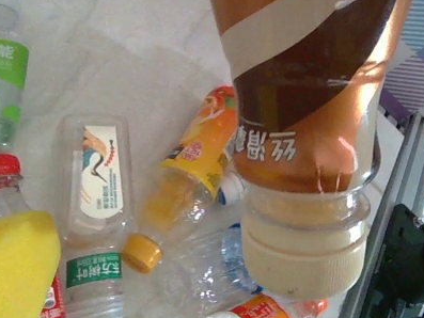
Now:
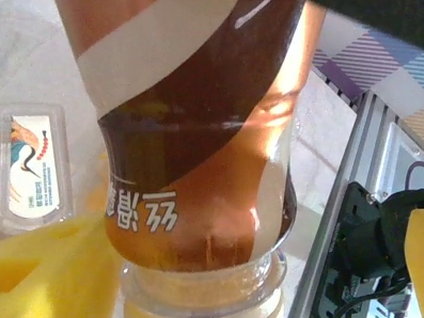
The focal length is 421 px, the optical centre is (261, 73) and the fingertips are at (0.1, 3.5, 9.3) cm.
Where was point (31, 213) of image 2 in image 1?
[99, 214]
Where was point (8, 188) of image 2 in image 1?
[79, 190]
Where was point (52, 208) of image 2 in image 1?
[117, 211]
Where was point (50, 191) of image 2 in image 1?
[115, 195]
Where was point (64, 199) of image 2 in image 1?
[127, 203]
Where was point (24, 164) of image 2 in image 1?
[93, 170]
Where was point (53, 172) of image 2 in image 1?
[118, 178]
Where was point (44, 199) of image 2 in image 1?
[110, 202]
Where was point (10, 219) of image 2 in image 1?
[81, 218]
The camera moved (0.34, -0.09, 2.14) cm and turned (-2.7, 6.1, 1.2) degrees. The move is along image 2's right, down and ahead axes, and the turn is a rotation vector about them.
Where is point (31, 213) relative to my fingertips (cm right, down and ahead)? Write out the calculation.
Match in image 1: (99, 214)
Lens distortion: small
Without the rotation = (99, 214) rotated by (2.7, -6.1, -1.2) degrees = (51, 202)
Disparity in x = 51 - 31 = 20 px
Pixels from centre = 51 - 261 = -210 px
Depth = (focal length * move right - pixels from centre * move ahead) / disparity = (421 * 0.34 - (-210) * 2.14) / 20 = (143.14 - (-449.4)) / 20 = 592.54 / 20 = 29.6 cm
Right of the camera ~ -16.4 cm
Down from the camera ~ 10.0 cm
From the fingertips = (right, down, depth) - fingertips = (-16.4, 10.0, 29.6) - (0.1, 3.5, 9.3) = (-16.5, 6.5, 20.3) cm
Between the fingers? no
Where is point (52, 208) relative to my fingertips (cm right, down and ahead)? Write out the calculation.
Match in image 1: (117, 211)
Lens distortion: small
Without the rotation = (117, 211) rotated by (2.7, -6.1, -1.2) degrees = (70, 198)
Disparity in x = 70 - 52 = 18 px
Pixels from centre = 70 - 261 = -191 px
Depth = (focal length * move right - pixels from centre * move ahead) / disparity = (421 * 0.34 - (-191) * 2.14) / 18 = (143.14 - (-408.74)) / 18 = 551.88 / 18 = 30.7 cm
Right of the camera ~ -15.4 cm
Down from the camera ~ 9.9 cm
From the fingertips = (right, down, depth) - fingertips = (-15.4, 9.9, 30.7) - (0.1, 3.5, 9.3) = (-15.5, 6.4, 21.4) cm
Between the fingers? no
